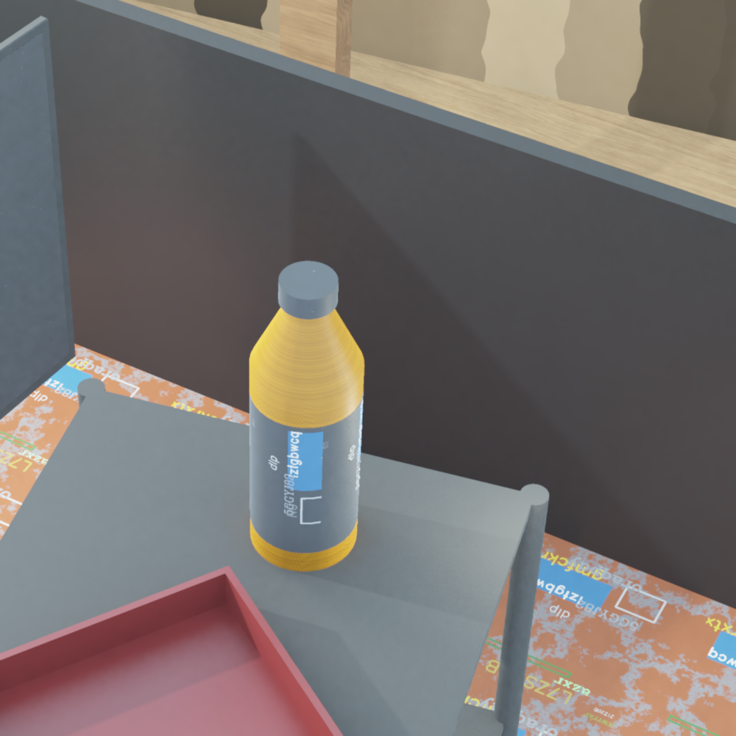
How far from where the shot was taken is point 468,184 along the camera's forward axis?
180.0cm

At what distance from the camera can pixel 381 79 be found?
4.05 metres

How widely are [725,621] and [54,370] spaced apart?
2.189ft

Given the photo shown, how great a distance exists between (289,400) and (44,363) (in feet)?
3.02

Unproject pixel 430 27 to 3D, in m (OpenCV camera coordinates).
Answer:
(0.119, -0.650, 4.018)

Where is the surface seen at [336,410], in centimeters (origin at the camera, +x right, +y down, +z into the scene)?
(-1.6, 2.2, 108.0)

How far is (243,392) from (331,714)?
104.3 cm

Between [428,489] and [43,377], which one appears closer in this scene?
[428,489]

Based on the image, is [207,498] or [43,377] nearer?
[207,498]

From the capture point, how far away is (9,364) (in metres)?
1.90

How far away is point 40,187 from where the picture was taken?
1.83 meters

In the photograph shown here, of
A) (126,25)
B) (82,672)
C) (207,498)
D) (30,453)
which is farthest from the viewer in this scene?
(30,453)

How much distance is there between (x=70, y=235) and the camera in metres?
2.09

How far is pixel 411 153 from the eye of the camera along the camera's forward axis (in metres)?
1.81

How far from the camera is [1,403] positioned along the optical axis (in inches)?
75.53

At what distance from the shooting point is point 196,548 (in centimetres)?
116.7

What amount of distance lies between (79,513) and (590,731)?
0.79m

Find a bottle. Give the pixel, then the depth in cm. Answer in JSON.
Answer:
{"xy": [305, 426], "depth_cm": 108.1}
